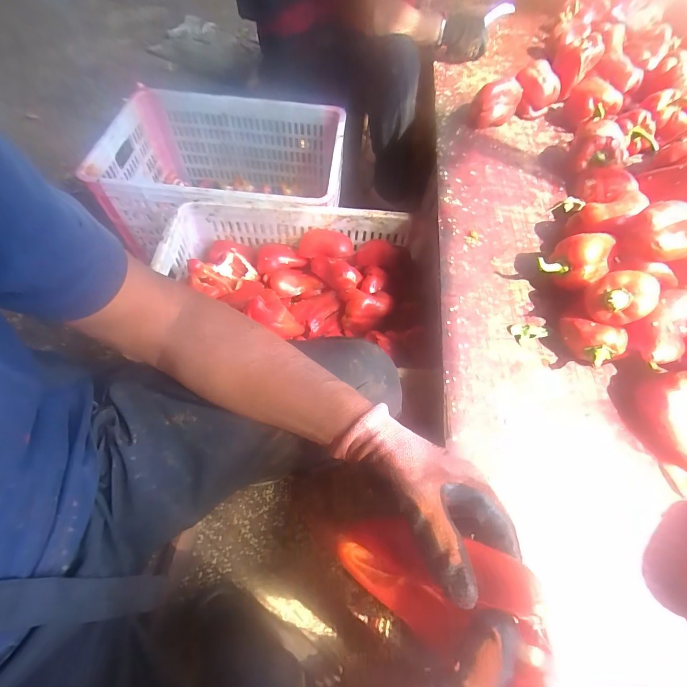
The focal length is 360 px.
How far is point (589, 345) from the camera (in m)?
0.45
